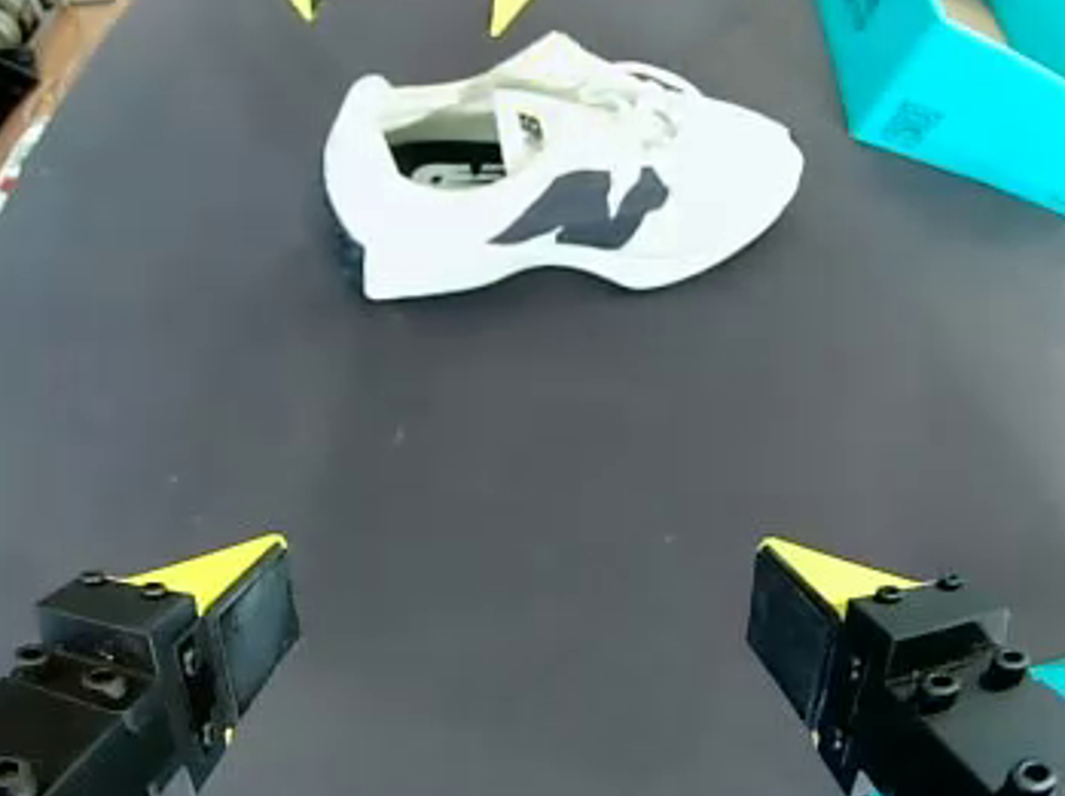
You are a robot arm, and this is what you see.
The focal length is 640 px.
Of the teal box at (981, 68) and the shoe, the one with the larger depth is the teal box.
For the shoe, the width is 129 mm.
